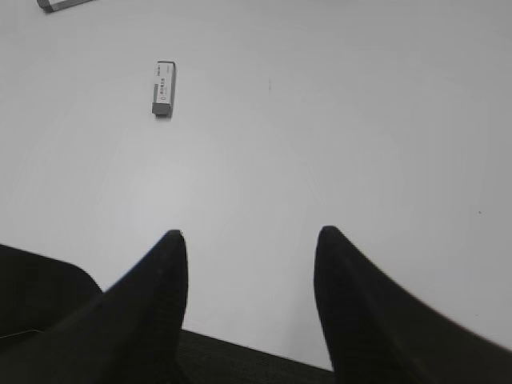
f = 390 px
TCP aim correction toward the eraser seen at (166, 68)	left by 7.7 cm, up by 1.3 cm
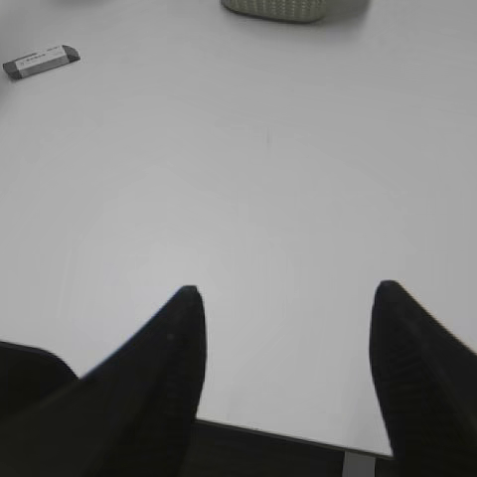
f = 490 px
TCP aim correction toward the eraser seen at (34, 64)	left by 22.4 cm, up by 1.8 cm
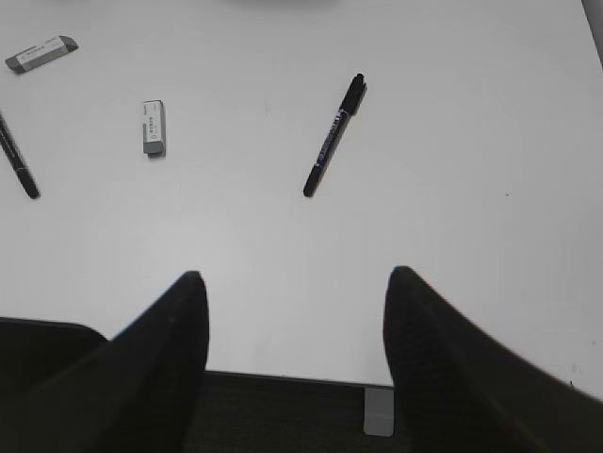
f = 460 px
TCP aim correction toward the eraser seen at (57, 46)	left by 22.1 cm, up by 3.0 cm
